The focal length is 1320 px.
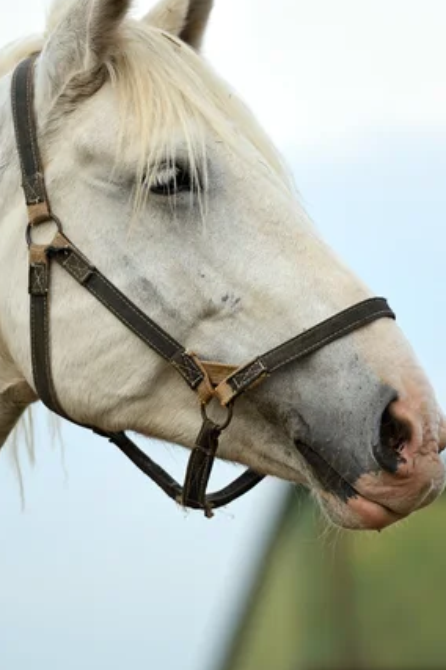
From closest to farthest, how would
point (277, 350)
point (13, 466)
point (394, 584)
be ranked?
point (277, 350), point (13, 466), point (394, 584)

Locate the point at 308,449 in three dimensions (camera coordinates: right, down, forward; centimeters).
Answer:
(20, 27, 307)

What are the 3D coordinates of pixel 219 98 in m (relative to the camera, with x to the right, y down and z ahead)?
(-0.01, -0.61, 3.45)

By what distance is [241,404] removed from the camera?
3.18 meters

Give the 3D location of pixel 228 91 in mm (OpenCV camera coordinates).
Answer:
(14, -638, 3486)

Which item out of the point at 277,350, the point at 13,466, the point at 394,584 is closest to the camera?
the point at 277,350

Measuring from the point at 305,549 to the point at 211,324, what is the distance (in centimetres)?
899

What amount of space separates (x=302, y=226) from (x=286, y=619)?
9.89 meters

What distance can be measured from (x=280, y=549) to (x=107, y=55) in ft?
36.8

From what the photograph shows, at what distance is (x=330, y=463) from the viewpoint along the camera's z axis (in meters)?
3.02

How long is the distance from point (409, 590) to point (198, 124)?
9282 millimetres

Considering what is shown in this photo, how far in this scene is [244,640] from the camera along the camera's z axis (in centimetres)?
1916

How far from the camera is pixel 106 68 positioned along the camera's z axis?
345 cm

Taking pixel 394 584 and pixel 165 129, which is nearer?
pixel 165 129

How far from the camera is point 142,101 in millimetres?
3323

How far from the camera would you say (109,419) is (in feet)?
10.9

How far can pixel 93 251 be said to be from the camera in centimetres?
331

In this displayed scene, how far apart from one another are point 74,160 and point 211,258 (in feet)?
1.57

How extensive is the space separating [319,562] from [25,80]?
876 centimetres

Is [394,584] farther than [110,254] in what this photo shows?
Yes

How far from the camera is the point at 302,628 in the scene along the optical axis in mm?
11710

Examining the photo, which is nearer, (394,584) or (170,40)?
(170,40)

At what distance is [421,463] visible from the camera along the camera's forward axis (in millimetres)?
2894
